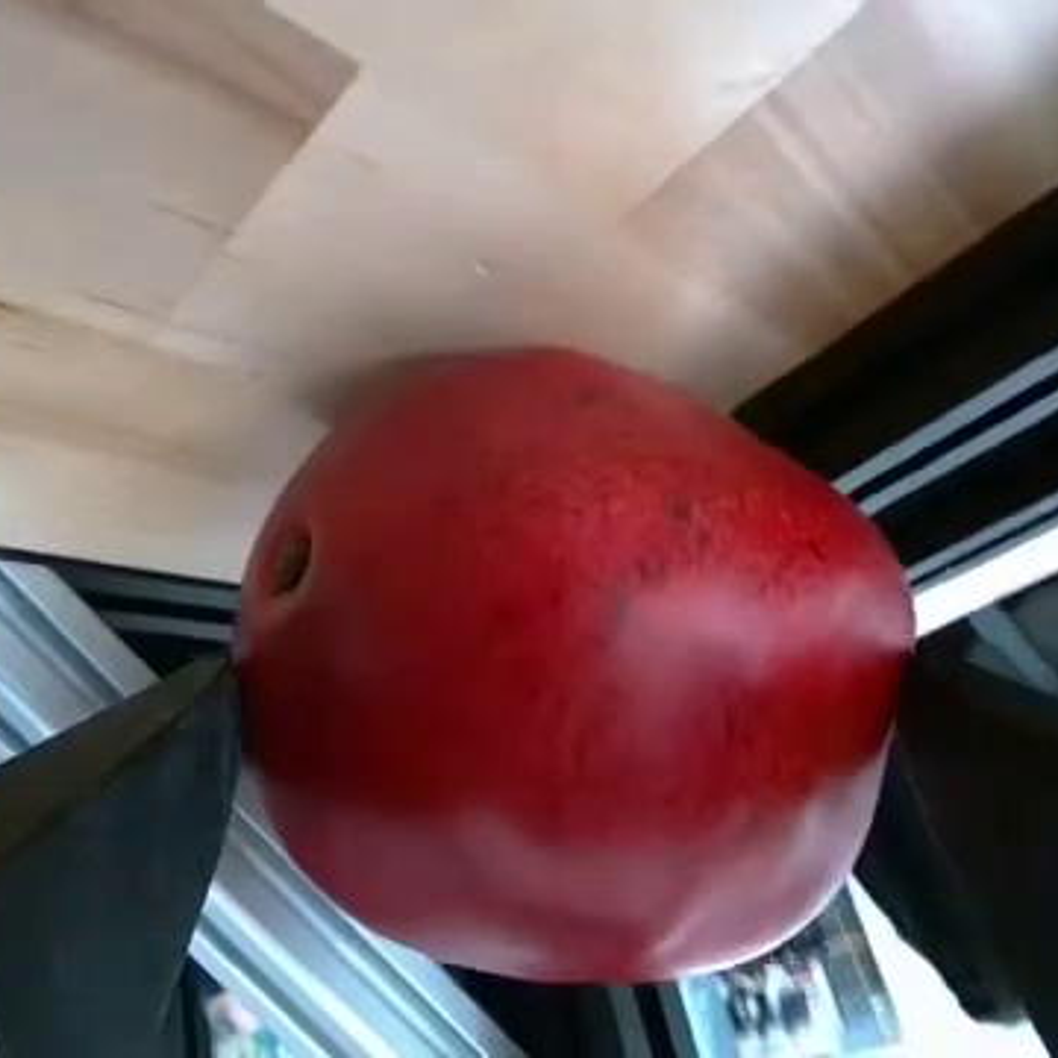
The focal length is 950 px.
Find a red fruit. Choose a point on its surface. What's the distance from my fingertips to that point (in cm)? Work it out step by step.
Where the fingertips would meet: at (586, 690), depth ≈ 10.9 cm
Red fruit: at (571, 653), depth ≈ 9.4 cm
Ahead = object depth - fingertip depth = 9.4 - 10.9 = -1.5 cm
Right of the fingertips ≈ -0.3 cm
Down from the fingertips ≈ -0.6 cm
Distance = √(ahead² + right² + down²) = √((-1.5)² + (-0.3)² + (-0.6)²) = 1.6 cm
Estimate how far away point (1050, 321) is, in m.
0.130
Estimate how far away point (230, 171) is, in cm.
9.0
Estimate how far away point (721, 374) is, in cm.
13.9
